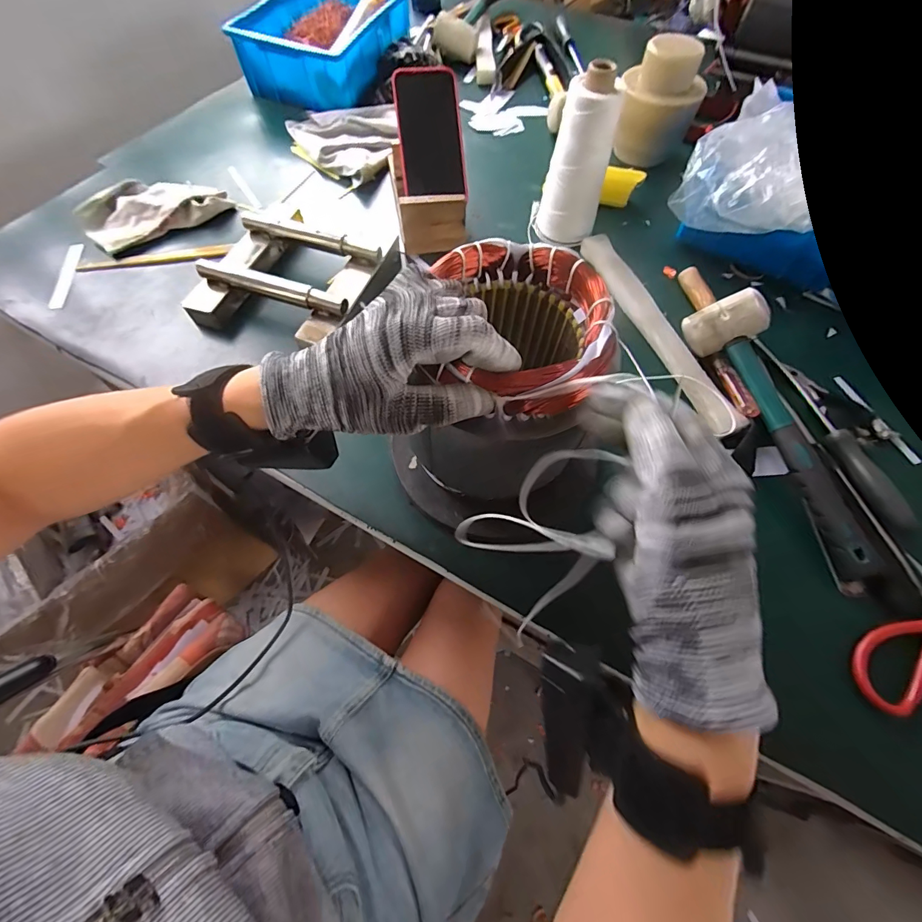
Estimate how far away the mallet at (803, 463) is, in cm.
39.1
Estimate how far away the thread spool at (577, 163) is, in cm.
49.1
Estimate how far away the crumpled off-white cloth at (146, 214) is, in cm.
54.9
